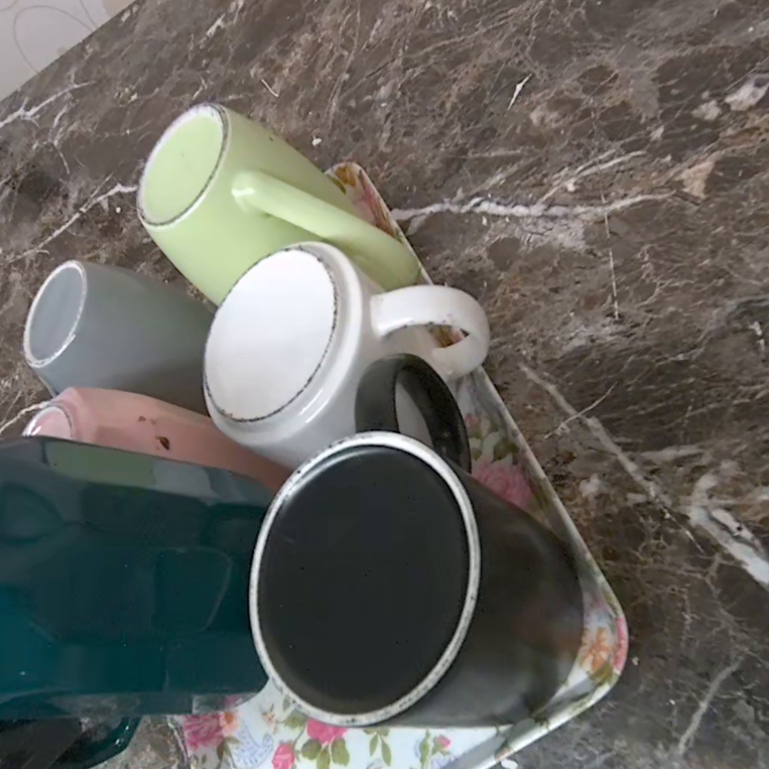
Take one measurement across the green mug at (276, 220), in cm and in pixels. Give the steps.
True size ≈ 7.4 cm
Opposite edges: (208, 298), (320, 171)
Size in pixels = √((320 − 208)² + (298 − 171)²) = 169 px
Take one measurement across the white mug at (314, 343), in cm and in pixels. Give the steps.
True size ≈ 9.7 cm
Opposite edges: (206, 401), (423, 285)
Size in pixels = √((423 − 206)² + (401 − 285)²) = 246 px
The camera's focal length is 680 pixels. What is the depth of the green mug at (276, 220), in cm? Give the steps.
Depth = focal length × true size / size in pixels = 680 × 7.4 / 169 = 29.8 cm
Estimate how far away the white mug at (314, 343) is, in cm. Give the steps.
Depth = focal length × true size / size in pixels = 680 × 9.7 / 246 = 26.8 cm
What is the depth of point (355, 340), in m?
0.25
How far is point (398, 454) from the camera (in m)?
0.20
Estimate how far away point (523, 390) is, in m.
0.29
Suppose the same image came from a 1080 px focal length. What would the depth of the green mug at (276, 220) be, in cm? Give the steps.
Depth = focal length × true size / size in pixels = 1080 × 7.4 / 169 = 47.3 cm
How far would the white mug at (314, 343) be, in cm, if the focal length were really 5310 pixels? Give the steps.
Depth = focal length × true size / size in pixels = 5310 × 9.7 / 246 = 209.4 cm
